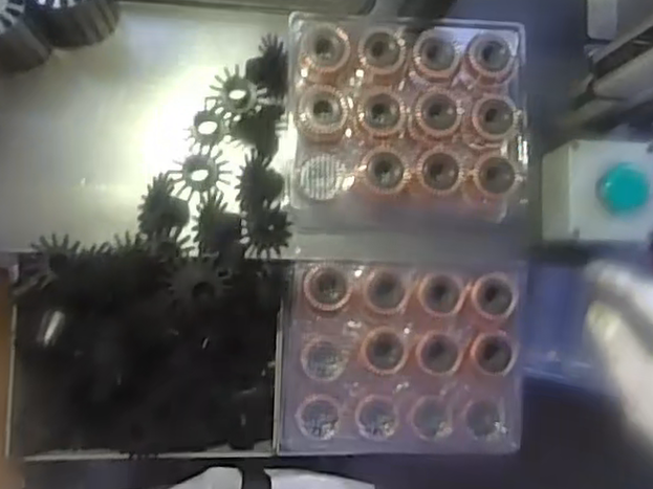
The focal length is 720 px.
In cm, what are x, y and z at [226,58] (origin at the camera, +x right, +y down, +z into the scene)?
(-8.1, -15.3, 59.2)

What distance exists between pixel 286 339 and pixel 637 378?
0.276 metres

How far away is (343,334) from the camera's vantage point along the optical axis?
584 mm

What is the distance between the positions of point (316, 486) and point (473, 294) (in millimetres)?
209

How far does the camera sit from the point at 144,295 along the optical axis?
549mm

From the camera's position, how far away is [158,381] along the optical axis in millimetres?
573

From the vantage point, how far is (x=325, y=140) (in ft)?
1.899

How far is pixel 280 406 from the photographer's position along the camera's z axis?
601 millimetres

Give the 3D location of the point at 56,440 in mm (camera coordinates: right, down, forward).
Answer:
(-215, 157, 587)

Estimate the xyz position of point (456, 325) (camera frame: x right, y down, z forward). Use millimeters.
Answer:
(105, 65, 570)

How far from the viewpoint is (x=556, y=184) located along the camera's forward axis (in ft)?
1.913

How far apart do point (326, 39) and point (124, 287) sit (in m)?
0.243

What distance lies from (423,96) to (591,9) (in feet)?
0.689

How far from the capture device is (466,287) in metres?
0.571

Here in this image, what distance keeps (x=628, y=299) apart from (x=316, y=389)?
10.06 inches

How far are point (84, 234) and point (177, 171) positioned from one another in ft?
0.285

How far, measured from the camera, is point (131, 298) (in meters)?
0.551

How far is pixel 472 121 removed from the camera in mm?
567
